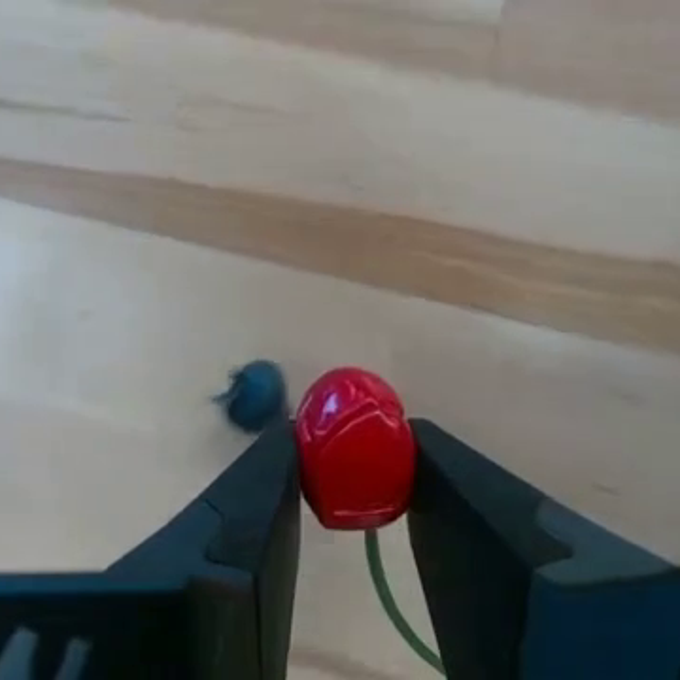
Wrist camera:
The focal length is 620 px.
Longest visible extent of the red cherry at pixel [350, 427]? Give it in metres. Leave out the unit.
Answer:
0.025
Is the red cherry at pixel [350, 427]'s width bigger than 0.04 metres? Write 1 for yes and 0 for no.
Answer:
0
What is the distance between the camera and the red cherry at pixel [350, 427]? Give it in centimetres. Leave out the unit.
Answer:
9.1
